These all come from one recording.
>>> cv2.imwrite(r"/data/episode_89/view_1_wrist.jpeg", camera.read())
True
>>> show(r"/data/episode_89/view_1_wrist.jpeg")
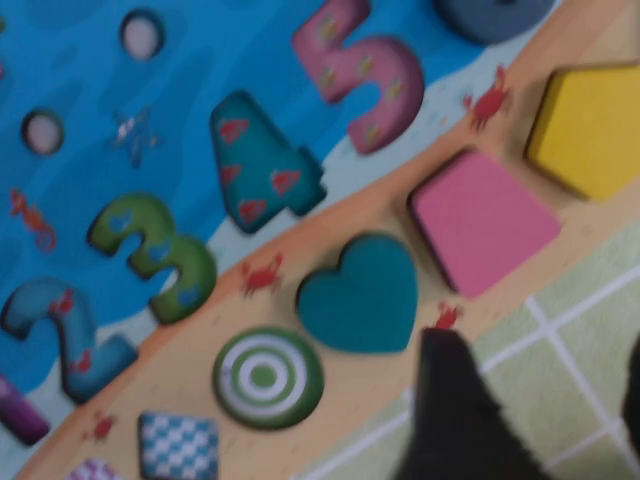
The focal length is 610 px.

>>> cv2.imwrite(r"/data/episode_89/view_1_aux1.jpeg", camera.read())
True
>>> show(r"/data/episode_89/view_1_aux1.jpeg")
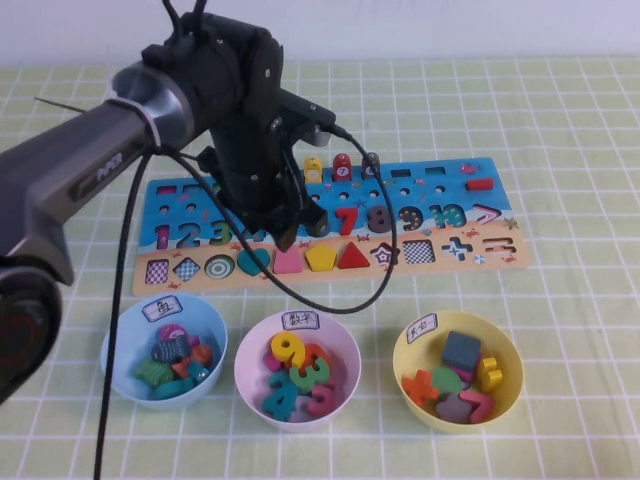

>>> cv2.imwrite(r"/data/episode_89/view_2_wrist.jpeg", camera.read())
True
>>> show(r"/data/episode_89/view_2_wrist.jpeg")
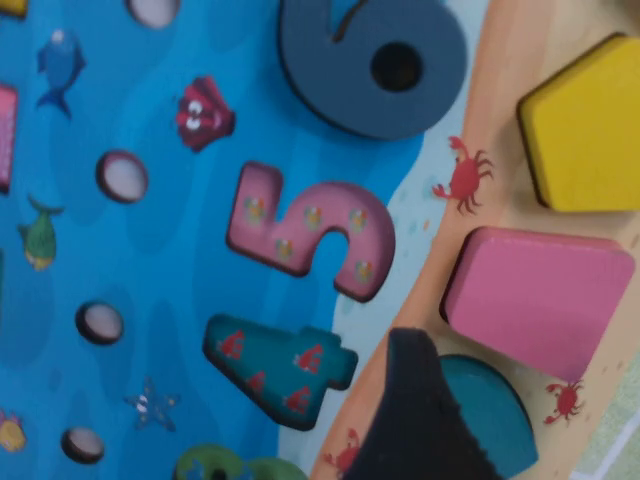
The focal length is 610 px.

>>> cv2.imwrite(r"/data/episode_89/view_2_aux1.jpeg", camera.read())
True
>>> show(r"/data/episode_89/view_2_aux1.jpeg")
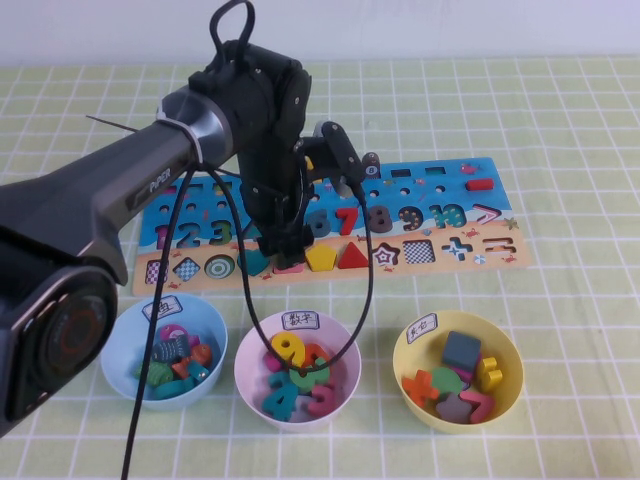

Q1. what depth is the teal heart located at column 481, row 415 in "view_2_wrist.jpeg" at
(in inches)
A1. 5.9

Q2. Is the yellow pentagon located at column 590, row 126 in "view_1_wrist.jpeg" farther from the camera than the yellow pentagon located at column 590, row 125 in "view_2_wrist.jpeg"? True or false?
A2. true

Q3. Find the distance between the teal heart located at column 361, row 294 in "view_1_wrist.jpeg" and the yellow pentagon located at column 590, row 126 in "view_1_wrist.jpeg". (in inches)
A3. 3.1

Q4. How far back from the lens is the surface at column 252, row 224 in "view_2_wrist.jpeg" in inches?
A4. 5.9

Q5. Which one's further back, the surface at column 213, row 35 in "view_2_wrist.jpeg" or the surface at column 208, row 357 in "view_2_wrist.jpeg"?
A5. surface at column 208, row 357 in "view_2_wrist.jpeg"

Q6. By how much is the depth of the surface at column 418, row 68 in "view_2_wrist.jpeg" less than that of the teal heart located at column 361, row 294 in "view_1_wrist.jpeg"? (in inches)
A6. 2.2

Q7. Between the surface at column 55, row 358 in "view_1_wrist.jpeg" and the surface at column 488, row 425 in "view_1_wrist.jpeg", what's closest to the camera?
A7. surface at column 488, row 425 in "view_1_wrist.jpeg"

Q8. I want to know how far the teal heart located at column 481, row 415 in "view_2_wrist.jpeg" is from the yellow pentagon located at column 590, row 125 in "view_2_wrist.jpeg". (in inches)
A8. 2.9

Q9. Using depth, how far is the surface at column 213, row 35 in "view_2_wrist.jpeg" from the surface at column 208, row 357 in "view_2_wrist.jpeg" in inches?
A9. 3.2

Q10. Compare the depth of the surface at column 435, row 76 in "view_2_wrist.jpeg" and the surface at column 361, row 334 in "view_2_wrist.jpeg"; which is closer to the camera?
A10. surface at column 435, row 76 in "view_2_wrist.jpeg"

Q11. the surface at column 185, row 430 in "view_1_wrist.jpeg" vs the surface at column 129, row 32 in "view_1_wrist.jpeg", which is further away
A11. surface at column 185, row 430 in "view_1_wrist.jpeg"

